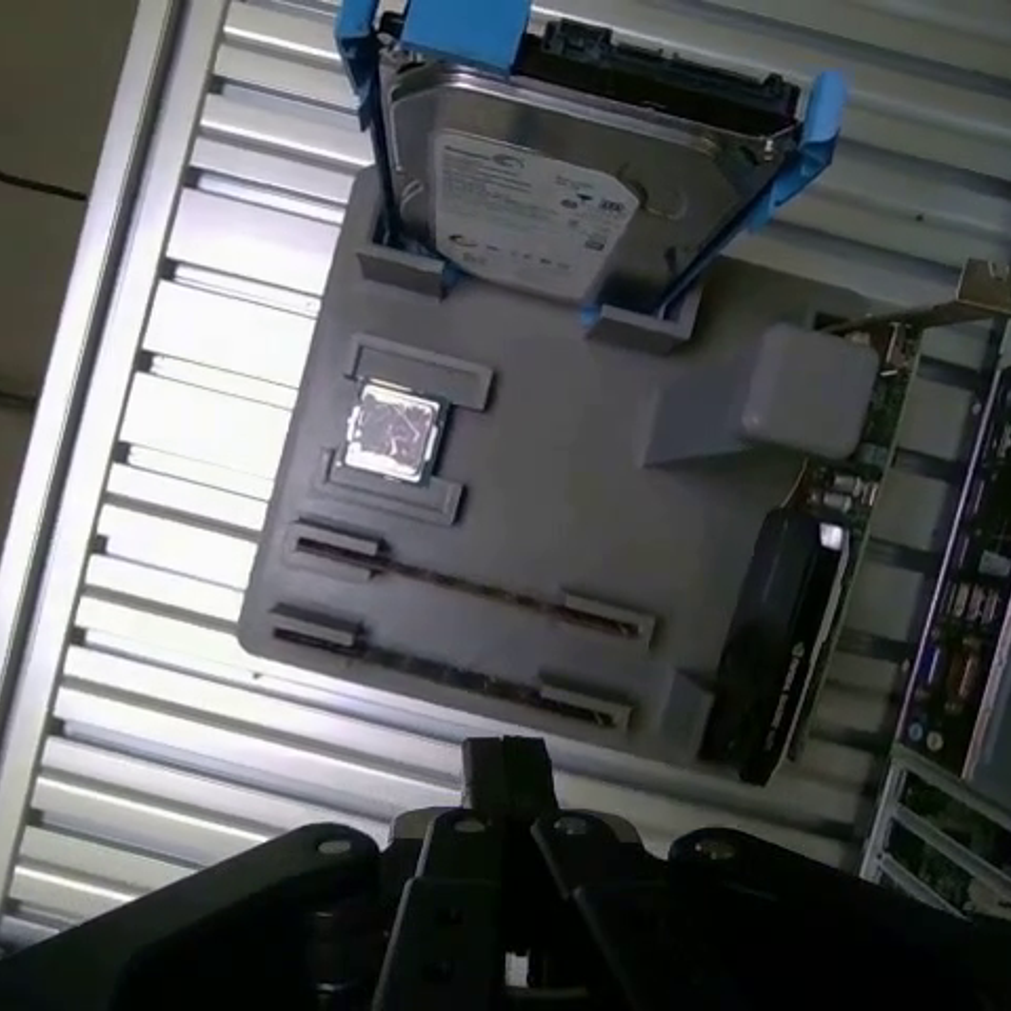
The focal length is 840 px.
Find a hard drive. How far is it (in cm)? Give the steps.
Position in the image: (582, 177)
Opposite edges: (384, 116), (748, 207)
Size in the image = √((748 - 384)² + (207 - 116)²) = 375 px
Physical size ≈ 9.9 cm
Distance from the camera = focal length × physical size / size in the image = 840 × 9.9 / 375 = 22.2 cm
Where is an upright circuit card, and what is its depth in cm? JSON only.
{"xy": [793, 611], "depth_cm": 26.7}
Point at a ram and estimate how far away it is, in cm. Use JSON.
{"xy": [474, 588], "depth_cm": 33.7}
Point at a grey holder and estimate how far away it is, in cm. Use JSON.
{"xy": [603, 485], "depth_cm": 33.7}
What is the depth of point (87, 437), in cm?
34.7
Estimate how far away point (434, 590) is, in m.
0.338
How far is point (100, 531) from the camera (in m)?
0.348
